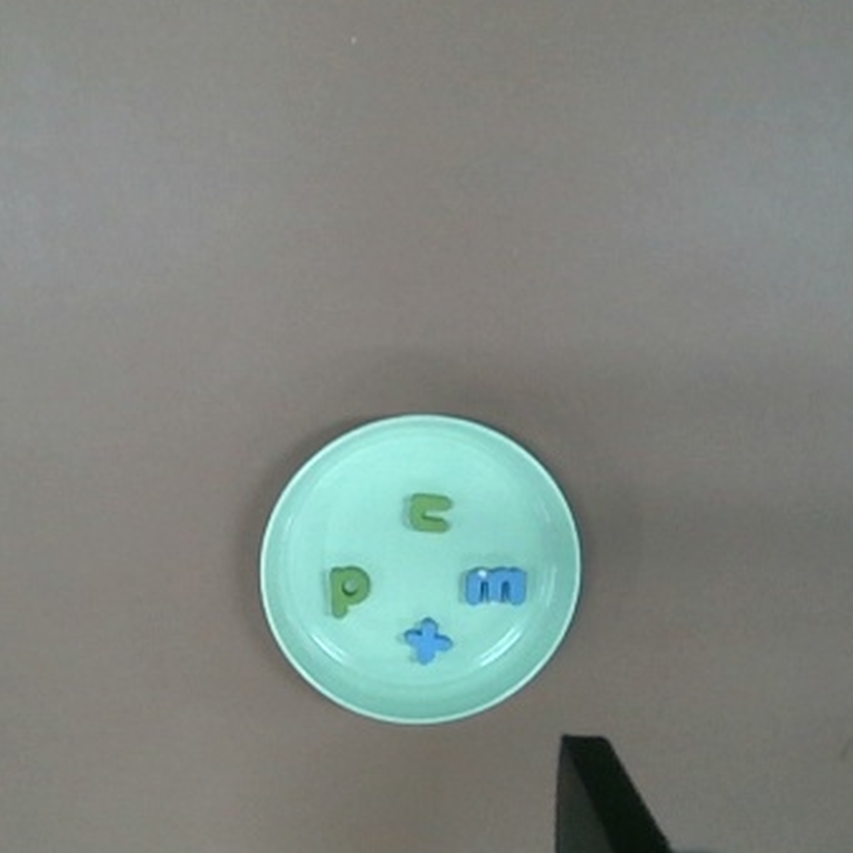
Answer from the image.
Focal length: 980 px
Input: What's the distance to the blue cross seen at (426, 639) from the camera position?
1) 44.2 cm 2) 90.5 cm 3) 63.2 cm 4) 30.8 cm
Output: 3)
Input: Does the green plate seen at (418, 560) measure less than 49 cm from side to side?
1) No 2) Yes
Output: 2)
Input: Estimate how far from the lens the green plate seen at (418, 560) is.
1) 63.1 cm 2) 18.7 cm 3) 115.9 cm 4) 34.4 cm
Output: 1)
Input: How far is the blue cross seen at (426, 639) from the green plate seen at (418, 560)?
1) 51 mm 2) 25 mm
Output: 1)
